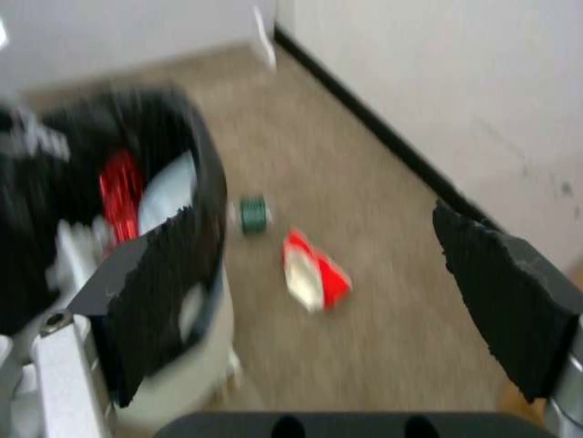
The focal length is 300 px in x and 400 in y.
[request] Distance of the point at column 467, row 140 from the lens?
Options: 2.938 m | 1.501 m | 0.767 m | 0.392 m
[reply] 0.767 m
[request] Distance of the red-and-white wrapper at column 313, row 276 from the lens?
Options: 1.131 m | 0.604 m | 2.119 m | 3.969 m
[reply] 0.604 m
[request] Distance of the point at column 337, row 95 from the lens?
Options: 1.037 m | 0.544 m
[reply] 1.037 m
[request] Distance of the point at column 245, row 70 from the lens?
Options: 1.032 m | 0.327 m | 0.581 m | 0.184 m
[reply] 1.032 m
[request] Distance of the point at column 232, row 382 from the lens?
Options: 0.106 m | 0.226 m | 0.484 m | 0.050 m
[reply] 0.484 m
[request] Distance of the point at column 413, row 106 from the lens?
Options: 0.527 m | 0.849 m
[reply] 0.849 m
